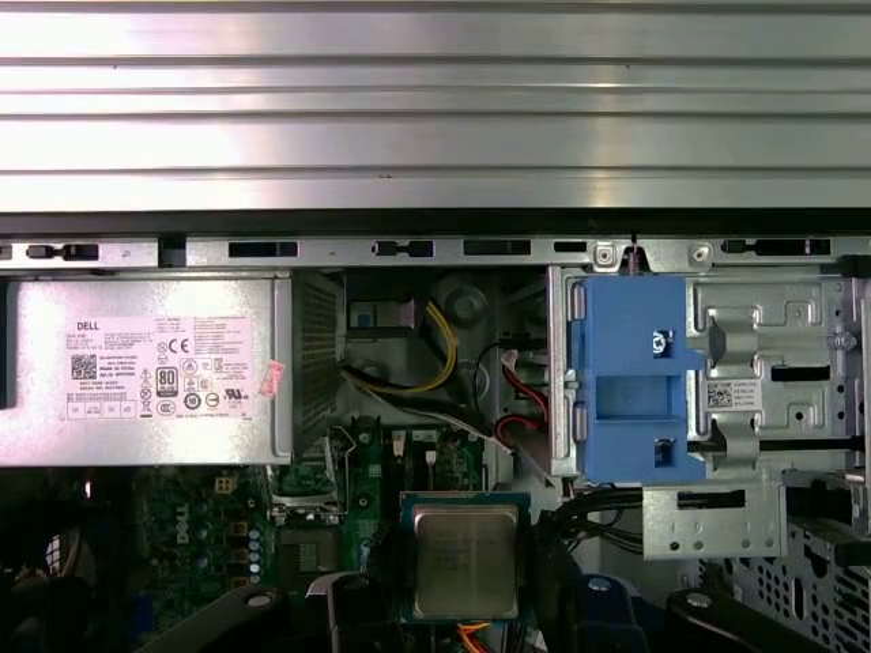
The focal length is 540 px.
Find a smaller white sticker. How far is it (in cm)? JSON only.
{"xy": [735, 395], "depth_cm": 22.0}
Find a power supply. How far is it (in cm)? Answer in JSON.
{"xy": [151, 369], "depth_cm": 22.0}
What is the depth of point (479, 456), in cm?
36.4
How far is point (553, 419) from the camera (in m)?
0.216
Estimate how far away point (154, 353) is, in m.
0.220
